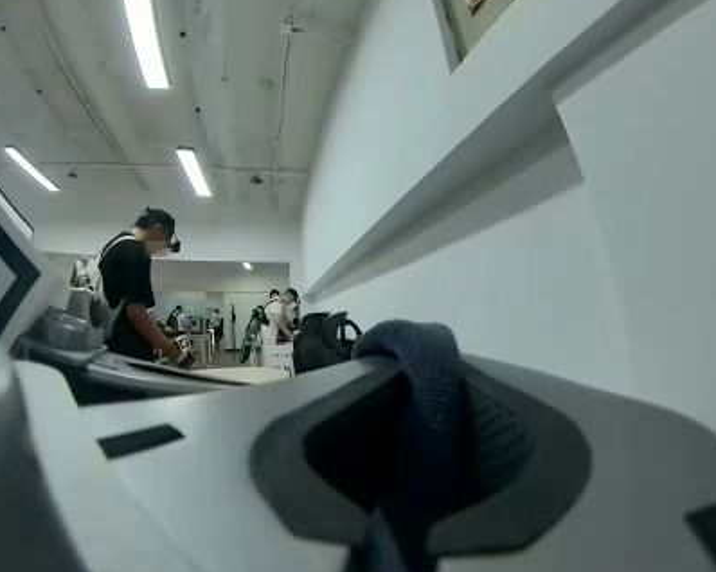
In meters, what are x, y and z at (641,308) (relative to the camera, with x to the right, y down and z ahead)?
(0.361, 0.055, 0.243)

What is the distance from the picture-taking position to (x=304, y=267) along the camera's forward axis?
3.939 meters

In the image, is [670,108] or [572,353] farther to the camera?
[572,353]

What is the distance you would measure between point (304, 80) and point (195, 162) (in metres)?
1.638

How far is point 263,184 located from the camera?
3.890 metres

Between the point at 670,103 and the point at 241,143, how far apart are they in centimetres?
376.2

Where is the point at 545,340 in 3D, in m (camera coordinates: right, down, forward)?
(0.406, 0.143, 0.522)

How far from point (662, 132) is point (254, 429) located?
1.497ft

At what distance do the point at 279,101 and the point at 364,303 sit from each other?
1.927 metres

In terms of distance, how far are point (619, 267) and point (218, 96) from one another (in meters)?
3.271

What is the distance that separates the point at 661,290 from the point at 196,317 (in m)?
7.469

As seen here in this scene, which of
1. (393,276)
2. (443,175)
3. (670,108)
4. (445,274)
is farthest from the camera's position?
(393,276)

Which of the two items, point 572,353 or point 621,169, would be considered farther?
point 572,353

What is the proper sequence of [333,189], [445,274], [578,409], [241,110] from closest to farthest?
[578,409] < [445,274] < [333,189] < [241,110]

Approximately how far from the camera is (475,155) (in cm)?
55.7

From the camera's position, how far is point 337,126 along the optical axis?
1.821m

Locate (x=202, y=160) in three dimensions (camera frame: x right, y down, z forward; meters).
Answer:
(-2.195, -1.552, 3.362)

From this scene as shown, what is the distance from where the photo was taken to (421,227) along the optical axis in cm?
102.0

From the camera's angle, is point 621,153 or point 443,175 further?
point 443,175

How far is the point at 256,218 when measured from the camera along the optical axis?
4.531m

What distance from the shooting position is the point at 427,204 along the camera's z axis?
87.9 centimetres

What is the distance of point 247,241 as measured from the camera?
4504mm

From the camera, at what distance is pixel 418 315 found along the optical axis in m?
1.110
